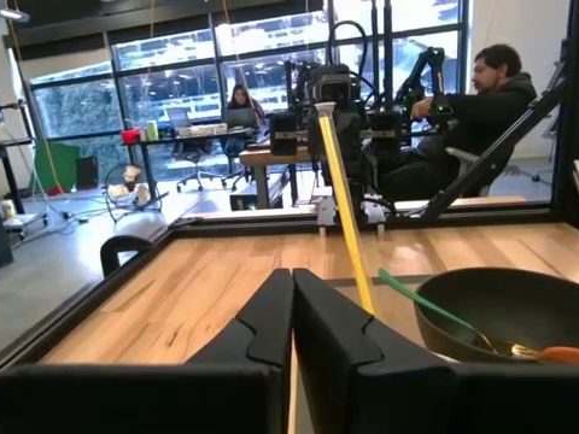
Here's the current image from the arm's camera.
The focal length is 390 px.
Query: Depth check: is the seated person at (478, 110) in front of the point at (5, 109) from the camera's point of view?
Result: yes
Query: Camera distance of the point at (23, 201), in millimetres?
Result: The camera is 4468 millimetres from the point at (23, 201).
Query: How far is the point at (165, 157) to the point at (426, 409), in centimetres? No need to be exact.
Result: Just about 506 centimetres.
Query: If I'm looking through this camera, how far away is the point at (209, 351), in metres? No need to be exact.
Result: 0.06 metres, roughly.
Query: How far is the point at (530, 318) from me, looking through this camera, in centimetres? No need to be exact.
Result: The depth is 38 centimetres.
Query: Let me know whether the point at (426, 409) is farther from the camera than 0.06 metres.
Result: no
